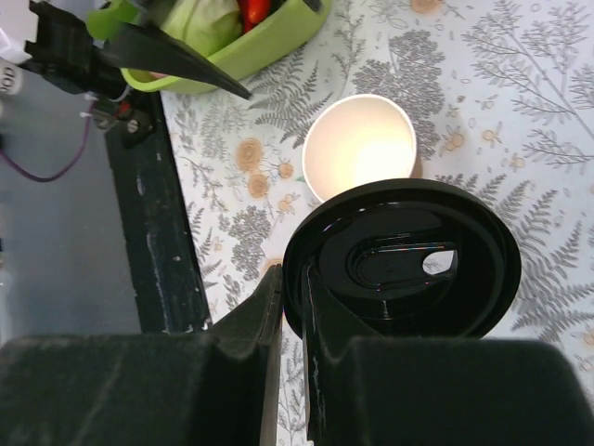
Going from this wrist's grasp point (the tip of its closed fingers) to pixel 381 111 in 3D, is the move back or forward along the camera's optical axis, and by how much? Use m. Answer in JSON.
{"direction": "forward", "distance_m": 0.128}

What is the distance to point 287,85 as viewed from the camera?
1.348 ft

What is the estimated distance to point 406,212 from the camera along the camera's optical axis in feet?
0.44

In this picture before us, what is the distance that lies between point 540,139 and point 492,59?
81 millimetres

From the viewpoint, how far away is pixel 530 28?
0.970 feet

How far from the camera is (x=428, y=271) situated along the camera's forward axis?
0.16 metres

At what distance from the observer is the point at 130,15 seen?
334 mm

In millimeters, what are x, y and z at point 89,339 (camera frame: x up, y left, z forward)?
(-11, 20, 34)

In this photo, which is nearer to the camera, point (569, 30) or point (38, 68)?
point (569, 30)

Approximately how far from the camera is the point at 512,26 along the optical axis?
0.991 feet

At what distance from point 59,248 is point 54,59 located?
33.2cm

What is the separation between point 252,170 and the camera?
1.402ft

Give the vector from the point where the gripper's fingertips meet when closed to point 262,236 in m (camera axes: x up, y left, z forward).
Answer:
(0.008, 0.038, 0.265)

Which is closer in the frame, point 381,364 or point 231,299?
point 381,364

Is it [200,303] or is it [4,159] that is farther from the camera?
[4,159]

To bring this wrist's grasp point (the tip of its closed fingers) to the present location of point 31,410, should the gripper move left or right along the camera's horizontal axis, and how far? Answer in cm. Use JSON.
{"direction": "left", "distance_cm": 2.1}

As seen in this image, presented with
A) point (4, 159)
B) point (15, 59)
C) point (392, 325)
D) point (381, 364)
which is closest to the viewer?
point (381, 364)

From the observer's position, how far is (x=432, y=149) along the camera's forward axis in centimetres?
32.8

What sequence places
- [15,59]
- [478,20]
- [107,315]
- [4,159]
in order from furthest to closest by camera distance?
[4,159] > [107,315] > [15,59] > [478,20]

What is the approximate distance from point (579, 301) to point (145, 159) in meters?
0.53

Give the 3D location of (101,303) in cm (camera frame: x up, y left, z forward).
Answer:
(-11.7, 30.1, 55.6)

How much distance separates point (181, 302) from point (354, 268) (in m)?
0.37

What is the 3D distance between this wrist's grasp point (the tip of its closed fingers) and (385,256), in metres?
0.04

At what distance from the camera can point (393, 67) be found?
35.1 cm

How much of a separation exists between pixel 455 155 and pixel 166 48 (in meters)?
0.24

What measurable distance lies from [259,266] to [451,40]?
29.3 centimetres

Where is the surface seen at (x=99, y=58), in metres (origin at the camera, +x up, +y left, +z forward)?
(0.226, 0.264, 0.482)
